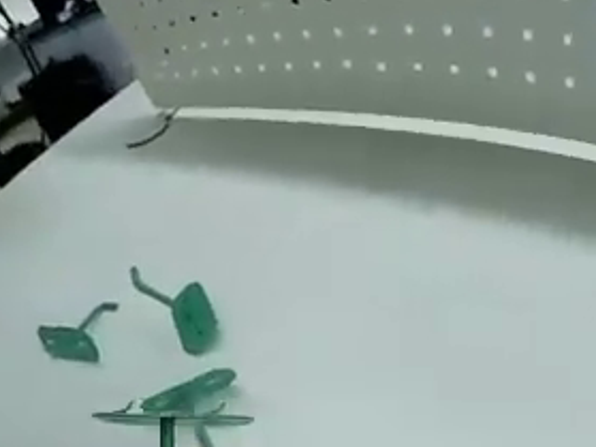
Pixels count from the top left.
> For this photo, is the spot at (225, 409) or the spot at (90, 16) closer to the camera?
the spot at (225, 409)
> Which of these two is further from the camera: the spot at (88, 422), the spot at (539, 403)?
the spot at (88, 422)
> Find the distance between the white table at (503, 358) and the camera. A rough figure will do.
around 7 inches
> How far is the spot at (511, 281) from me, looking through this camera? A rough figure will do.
around 8 inches
